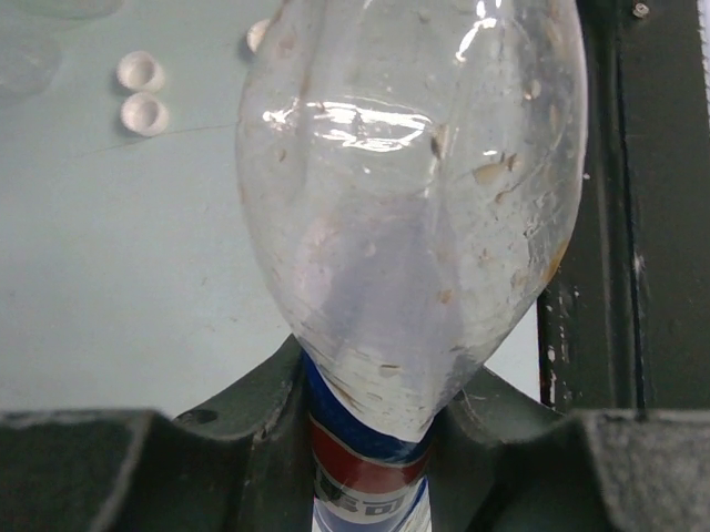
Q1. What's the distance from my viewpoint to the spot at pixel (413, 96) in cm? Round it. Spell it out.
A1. six centimetres

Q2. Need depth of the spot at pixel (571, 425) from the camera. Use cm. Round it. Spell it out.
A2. three centimetres

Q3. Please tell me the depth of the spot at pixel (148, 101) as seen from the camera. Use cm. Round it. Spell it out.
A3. thirty-eight centimetres

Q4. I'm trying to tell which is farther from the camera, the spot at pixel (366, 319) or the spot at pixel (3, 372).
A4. the spot at pixel (3, 372)

